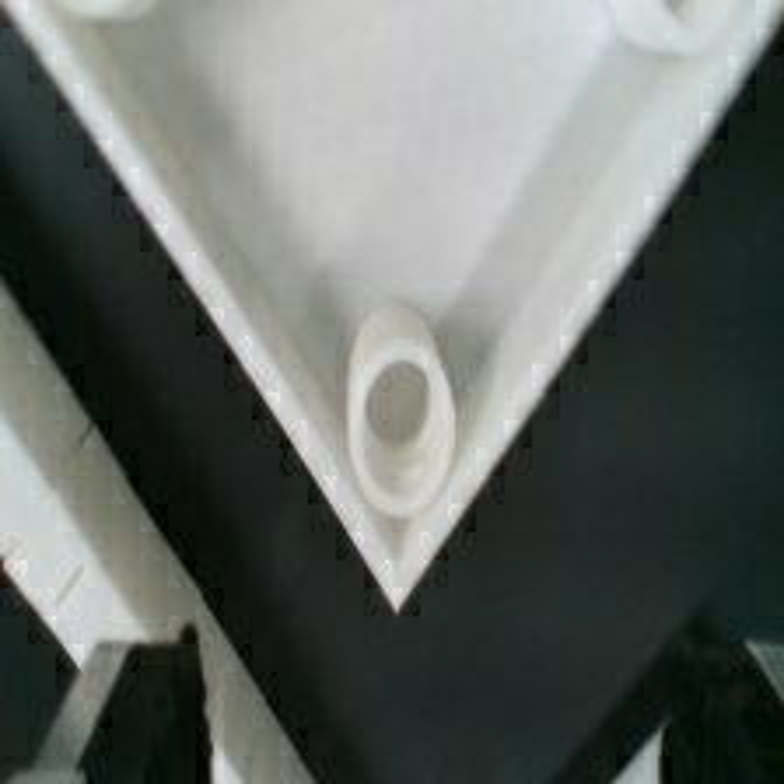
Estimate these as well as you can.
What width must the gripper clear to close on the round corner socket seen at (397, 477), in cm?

3.3

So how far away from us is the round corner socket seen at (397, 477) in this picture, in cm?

18.1

